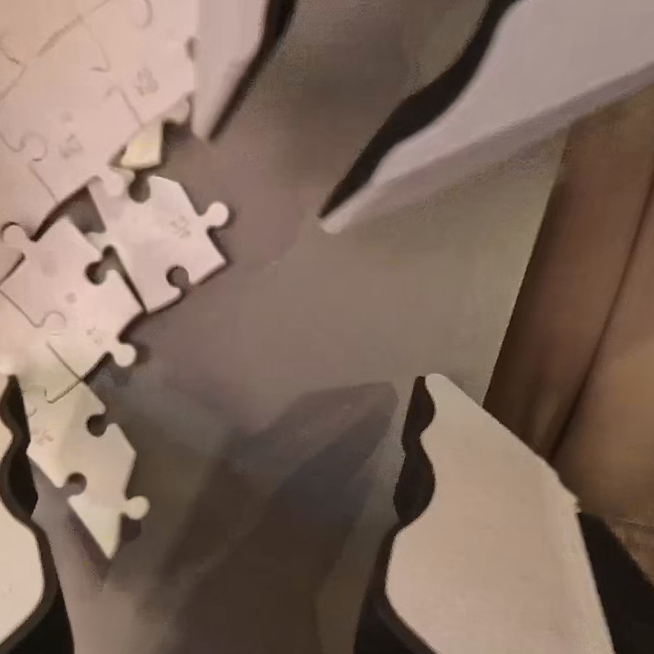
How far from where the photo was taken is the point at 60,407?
12.9cm

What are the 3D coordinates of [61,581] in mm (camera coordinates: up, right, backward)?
(-65, -68, -126)

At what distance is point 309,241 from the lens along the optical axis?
150 millimetres

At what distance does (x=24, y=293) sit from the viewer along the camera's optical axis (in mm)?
130

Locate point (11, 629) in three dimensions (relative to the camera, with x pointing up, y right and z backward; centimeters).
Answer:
(-3.6, -3.7, -5.6)

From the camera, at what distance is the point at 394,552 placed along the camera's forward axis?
78 mm

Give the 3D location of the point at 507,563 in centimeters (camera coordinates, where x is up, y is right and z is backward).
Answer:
(-3.3, 2.4, -7.9)

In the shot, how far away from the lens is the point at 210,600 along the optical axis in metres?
0.135

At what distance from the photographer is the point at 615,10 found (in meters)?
0.088

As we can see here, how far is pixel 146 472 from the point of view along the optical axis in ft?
0.440

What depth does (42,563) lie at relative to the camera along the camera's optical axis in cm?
6.6

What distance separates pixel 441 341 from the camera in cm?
15.6
